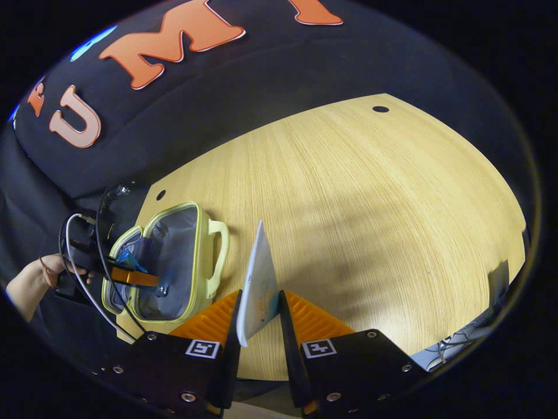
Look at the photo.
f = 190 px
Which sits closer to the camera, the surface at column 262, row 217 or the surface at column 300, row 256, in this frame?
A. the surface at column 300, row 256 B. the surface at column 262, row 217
A
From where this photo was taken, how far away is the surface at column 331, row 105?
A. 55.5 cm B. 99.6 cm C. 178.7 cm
A
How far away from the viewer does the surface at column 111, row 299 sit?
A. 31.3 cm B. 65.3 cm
A
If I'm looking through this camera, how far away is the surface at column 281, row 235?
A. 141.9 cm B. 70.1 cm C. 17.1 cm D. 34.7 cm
D
